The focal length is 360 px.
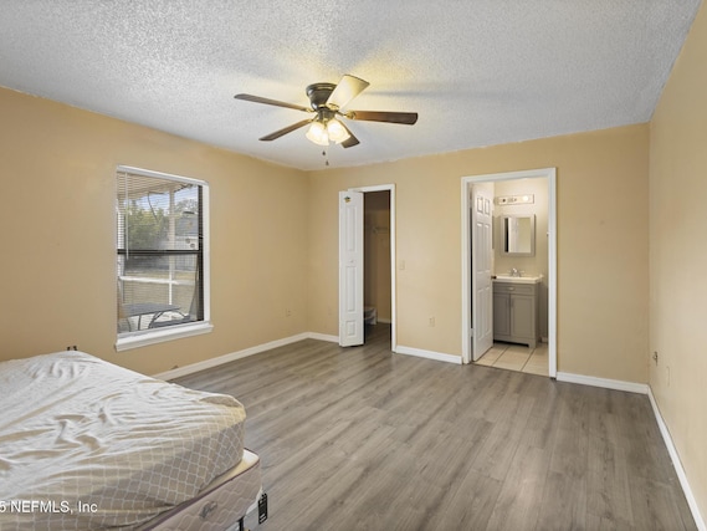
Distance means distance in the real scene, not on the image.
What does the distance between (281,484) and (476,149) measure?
12.2ft

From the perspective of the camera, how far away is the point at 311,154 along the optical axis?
4.42 m

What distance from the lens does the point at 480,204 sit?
4.42 m

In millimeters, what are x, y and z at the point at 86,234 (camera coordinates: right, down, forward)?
(-2272, -265, 3076)

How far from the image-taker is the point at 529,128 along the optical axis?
340 centimetres

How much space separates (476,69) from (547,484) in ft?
8.36

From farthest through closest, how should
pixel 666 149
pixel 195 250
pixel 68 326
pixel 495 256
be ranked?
pixel 495 256 → pixel 195 250 → pixel 68 326 → pixel 666 149

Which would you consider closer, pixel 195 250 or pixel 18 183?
pixel 18 183

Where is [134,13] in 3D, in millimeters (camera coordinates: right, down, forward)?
(-1113, -1286, 1837)

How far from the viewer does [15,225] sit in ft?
8.86

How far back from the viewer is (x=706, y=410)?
1629 mm

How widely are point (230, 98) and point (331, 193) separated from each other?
250 centimetres

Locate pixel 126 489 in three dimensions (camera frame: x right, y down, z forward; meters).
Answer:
(-0.79, 0.77, 1.25)

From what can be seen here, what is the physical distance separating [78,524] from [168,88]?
104 inches

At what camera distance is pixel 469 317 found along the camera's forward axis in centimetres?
415

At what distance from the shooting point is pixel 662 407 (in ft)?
8.37

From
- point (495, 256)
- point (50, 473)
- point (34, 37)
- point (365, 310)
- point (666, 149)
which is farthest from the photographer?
point (365, 310)

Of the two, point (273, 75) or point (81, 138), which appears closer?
point (273, 75)

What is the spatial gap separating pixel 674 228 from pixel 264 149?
3822 mm

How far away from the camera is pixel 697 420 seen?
176 centimetres

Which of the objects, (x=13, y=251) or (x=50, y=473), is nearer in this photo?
(x=50, y=473)

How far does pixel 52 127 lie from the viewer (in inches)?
113

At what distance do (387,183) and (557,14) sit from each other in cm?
295
